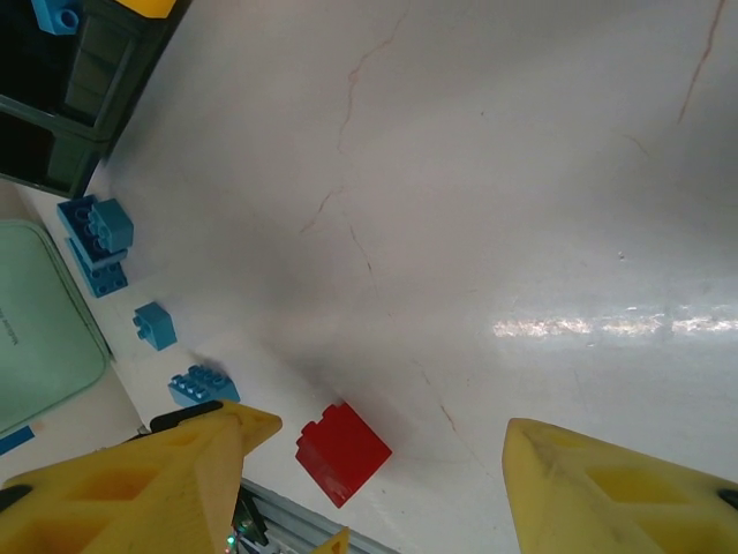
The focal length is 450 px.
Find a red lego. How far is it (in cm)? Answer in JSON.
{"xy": [343, 453], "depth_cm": 23.9}
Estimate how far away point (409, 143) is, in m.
0.156
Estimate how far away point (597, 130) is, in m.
0.115
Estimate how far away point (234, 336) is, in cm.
32.9
